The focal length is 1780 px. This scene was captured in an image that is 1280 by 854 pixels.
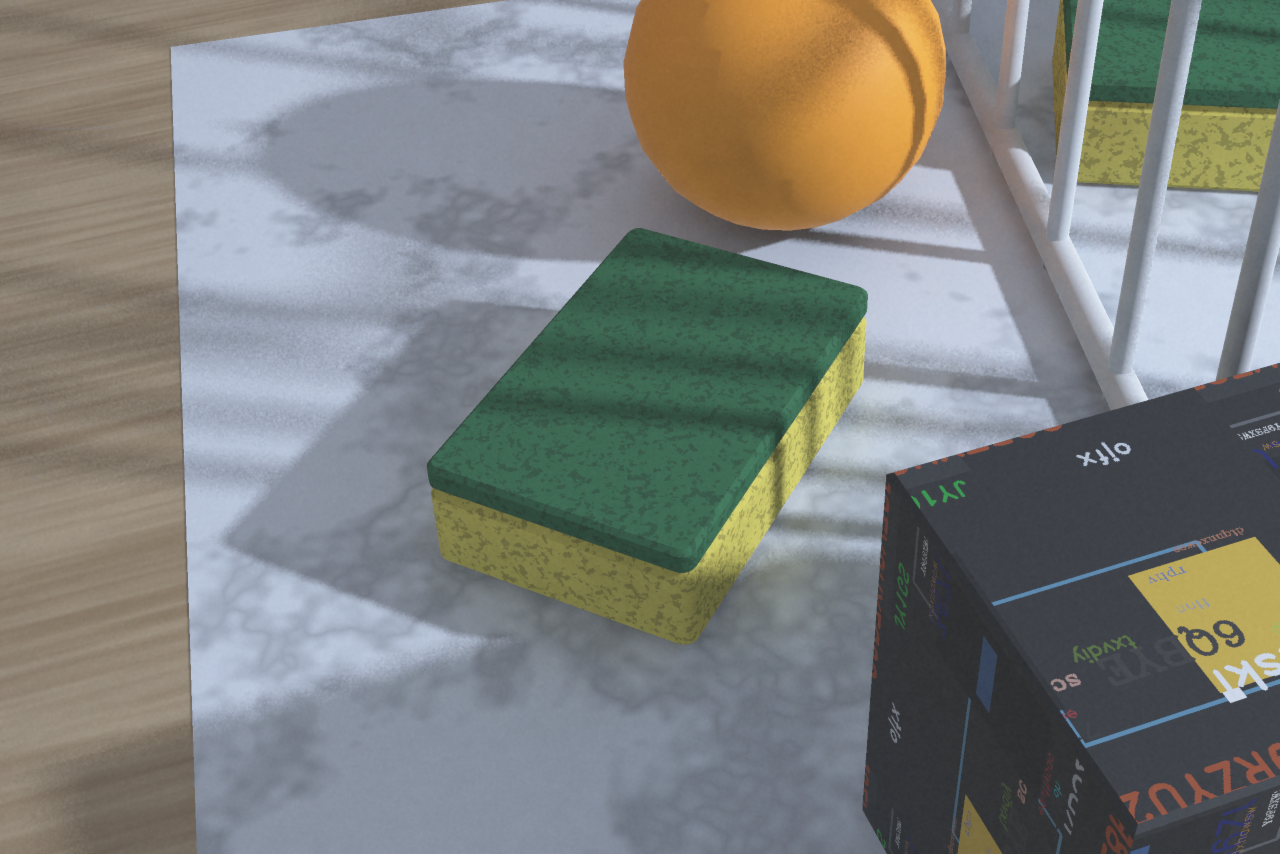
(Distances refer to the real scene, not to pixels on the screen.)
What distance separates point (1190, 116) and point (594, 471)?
18.6 centimetres

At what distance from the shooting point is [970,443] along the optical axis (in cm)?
37.3

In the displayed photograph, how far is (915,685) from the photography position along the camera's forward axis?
263 millimetres

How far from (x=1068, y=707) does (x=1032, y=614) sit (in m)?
0.016

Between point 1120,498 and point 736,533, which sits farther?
point 736,533

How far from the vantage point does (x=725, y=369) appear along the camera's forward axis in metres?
0.354

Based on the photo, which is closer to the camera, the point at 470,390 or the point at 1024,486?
the point at 1024,486

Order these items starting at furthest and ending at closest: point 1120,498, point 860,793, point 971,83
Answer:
point 971,83
point 860,793
point 1120,498

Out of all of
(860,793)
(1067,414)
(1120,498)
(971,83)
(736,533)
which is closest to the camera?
(1120,498)

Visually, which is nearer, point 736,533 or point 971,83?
point 736,533

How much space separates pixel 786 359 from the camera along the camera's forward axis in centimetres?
35.5

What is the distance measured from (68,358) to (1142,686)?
0.273 m

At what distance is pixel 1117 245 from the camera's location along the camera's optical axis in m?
0.423

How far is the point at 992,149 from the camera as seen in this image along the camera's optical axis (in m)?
0.449

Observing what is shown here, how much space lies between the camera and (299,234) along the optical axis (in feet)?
1.443

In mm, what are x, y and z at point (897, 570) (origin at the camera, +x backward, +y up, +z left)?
(-258, -21, -37)

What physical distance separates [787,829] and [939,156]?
0.211m

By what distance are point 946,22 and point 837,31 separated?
115 millimetres

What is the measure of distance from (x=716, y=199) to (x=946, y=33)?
117mm

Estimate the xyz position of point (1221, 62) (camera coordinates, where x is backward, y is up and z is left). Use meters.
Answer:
(-0.426, 0.087, -0.139)

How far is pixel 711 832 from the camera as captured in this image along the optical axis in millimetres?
303

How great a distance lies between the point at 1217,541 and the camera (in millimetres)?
239

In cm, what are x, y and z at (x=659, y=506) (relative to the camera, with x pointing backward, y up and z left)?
(-32.5, -1.5, -0.4)
